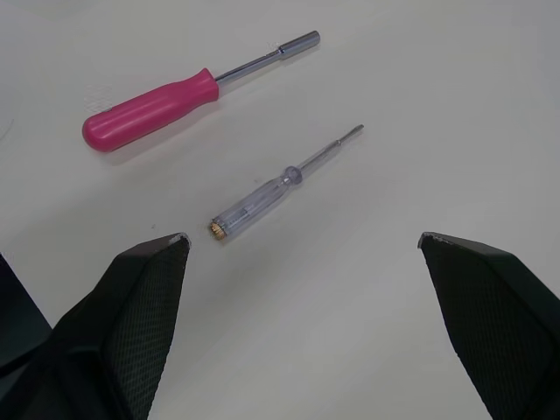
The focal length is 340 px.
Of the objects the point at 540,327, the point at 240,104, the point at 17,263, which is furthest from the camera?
the point at 240,104

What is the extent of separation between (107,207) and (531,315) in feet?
0.726

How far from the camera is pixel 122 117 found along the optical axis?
0.209 meters

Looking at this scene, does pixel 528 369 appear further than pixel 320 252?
No

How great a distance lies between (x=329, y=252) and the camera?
24.1cm

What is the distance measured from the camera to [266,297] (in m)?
0.225

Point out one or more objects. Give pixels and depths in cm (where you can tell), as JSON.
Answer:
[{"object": "clear-handled tester", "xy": [285, 180]}, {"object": "pink screwdriver", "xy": [175, 96], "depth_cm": 22.1}]

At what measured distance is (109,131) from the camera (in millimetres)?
207

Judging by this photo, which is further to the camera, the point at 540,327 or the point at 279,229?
the point at 279,229

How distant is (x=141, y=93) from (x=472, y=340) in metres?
0.239

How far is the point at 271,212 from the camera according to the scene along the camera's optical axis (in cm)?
23.9

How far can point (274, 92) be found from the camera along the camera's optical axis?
0.848 ft

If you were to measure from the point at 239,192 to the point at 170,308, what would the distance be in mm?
156

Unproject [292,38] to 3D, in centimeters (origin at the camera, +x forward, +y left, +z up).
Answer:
(27.1, -0.9, 13.8)

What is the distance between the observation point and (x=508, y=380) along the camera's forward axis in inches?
2.56

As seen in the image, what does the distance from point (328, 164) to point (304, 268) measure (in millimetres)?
80

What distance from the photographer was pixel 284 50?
25.2cm

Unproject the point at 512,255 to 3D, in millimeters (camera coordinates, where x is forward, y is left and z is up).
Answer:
(74, -51, -10)
